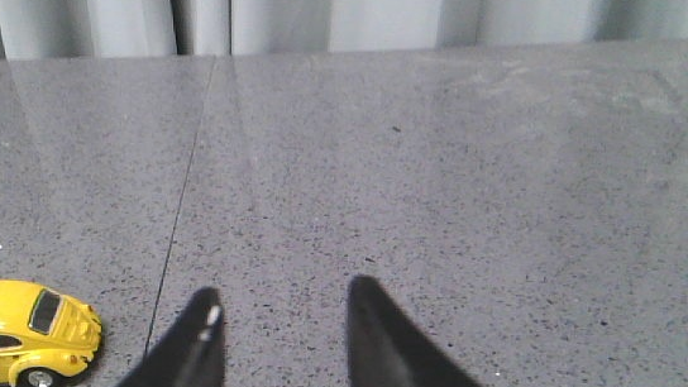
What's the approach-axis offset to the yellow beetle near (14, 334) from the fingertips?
0.143 metres from the fingertips.

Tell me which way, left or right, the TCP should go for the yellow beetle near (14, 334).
That's left.

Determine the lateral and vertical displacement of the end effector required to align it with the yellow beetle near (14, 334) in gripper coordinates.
Move the gripper 0.126 metres to the left and 0.106 metres down.

